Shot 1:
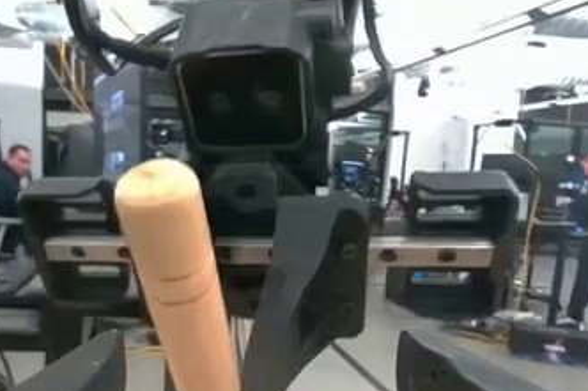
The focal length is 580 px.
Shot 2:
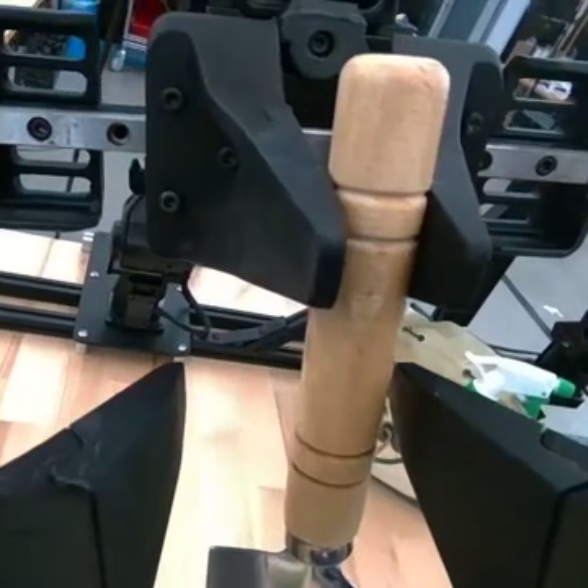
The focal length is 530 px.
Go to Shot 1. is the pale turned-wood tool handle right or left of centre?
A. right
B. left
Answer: B
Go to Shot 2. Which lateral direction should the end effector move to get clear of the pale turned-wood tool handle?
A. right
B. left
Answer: B
